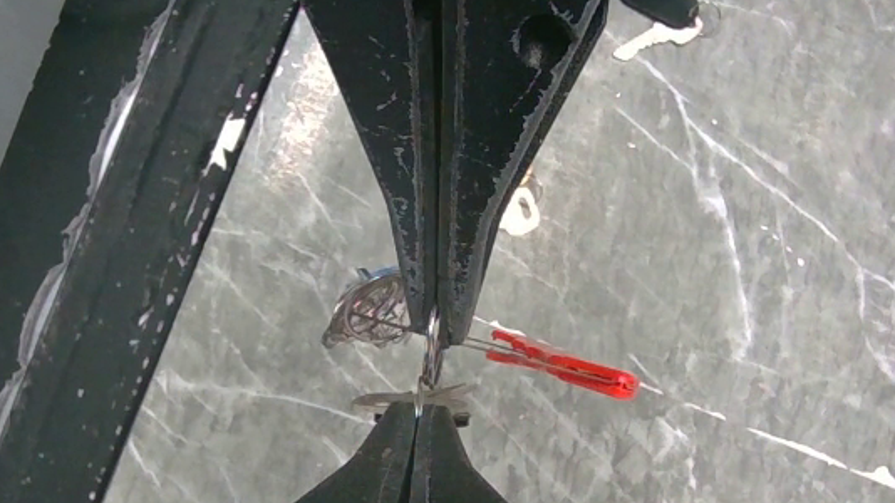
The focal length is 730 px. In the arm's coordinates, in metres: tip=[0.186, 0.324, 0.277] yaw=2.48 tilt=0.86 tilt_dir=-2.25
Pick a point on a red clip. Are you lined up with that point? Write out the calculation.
Red clip: pixel (602, 379)
Going straight down, the gripper lands at: (427, 358)
Offset right in the picture ≈ 0.100 m
Offset up in the picture ≈ -0.012 m
Picture right, in the arm's axes = (cos(yaw), sin(yaw)) = (cos(2.48), sin(2.48)) = (-0.789, 0.614)
Picture up, in the arm's axes = (-sin(yaw), cos(yaw)) = (-0.614, -0.789)
Move = offset right × picture right + offset up × picture up = 0.100 × (-0.789, 0.614) + (-0.012) × (-0.614, -0.789) = (-0.072, 0.071) m
Goal = tip + move = (0.186, 0.324) + (-0.072, 0.071) = (0.114, 0.395) m
Distance to move = √((-0.072)² + 0.071²) = 0.101 m
Lined up (within 0.02 m)? 0.101 ≥ 0.02, so no
